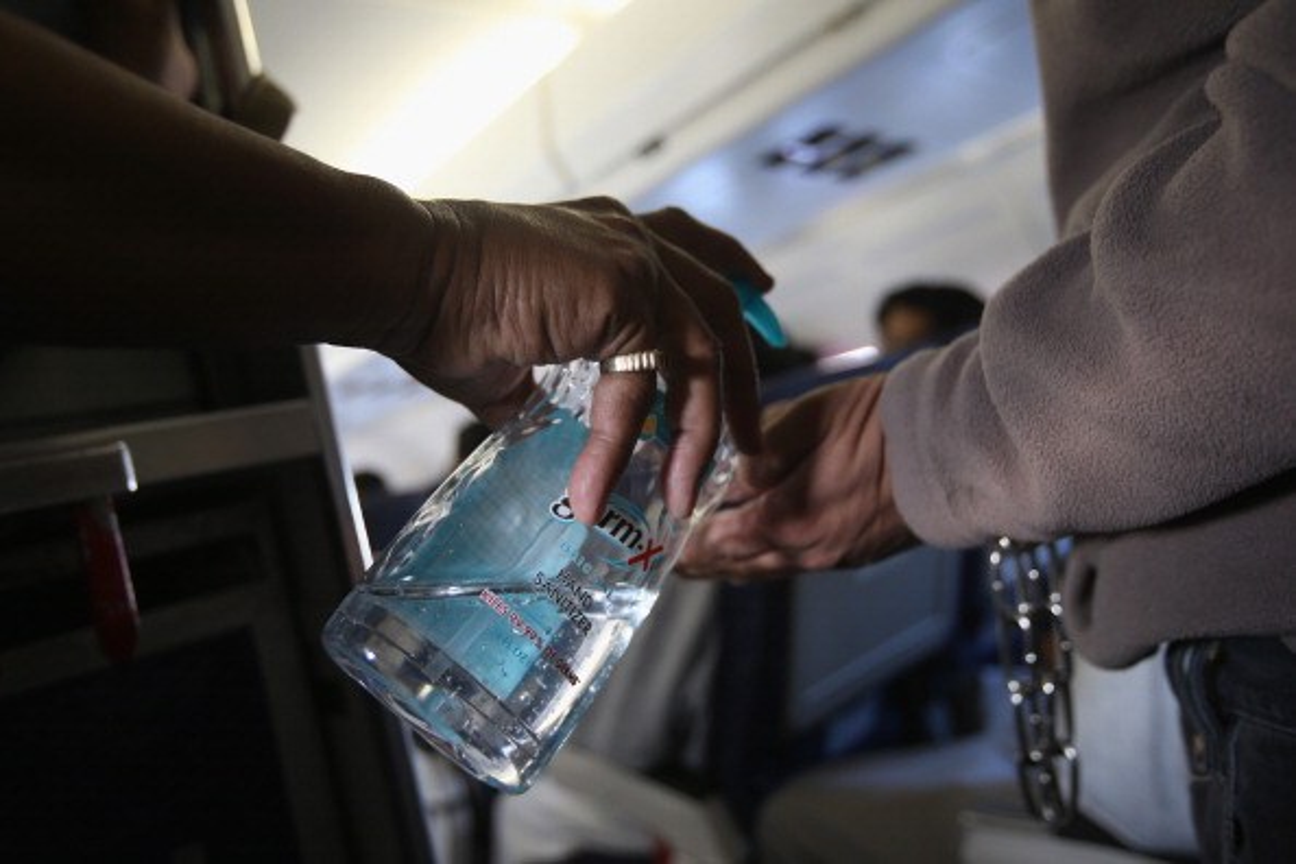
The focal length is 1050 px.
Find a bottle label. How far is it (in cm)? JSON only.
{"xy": [620, 531], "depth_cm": 38.2}
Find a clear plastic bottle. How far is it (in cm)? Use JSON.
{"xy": [516, 588], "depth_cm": 36.2}
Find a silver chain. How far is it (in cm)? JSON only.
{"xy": [1037, 673], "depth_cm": 49.4}
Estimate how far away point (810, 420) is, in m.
0.517
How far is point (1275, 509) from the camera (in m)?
0.374
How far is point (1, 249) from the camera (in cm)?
25.5
